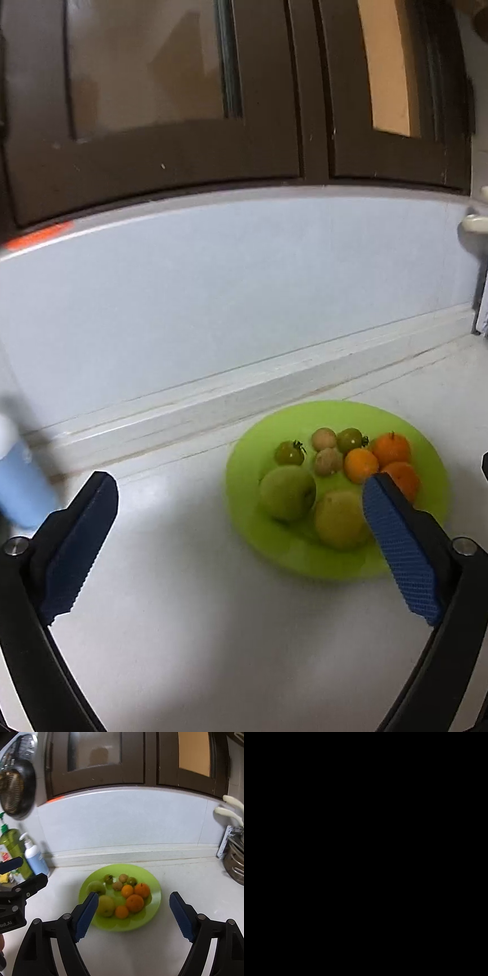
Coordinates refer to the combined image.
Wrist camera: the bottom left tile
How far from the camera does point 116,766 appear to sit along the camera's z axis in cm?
30.8

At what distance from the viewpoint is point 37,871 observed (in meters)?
0.34

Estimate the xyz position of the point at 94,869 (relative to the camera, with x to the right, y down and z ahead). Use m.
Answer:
(-0.100, 0.056, 0.402)

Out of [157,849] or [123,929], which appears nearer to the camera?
[123,929]

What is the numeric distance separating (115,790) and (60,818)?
7.82 inches

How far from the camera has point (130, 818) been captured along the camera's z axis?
34.8cm

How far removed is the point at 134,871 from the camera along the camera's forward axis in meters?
0.36

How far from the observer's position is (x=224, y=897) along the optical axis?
24.1 cm

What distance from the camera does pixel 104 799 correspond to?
0.31 metres

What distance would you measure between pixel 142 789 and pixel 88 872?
1.071ft

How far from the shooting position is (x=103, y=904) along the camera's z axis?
232 mm

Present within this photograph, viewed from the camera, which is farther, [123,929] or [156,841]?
[156,841]

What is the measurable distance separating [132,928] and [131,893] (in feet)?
0.30

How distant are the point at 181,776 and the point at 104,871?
0.43 meters

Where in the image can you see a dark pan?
(29, 788)

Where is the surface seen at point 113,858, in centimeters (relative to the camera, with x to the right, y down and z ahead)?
(-2.9, 1.8, 41.3)

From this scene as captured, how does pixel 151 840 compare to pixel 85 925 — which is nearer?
pixel 85 925

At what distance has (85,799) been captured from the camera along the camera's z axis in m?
0.31

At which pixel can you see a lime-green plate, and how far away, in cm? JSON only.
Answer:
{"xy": [155, 882], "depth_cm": 30.9}
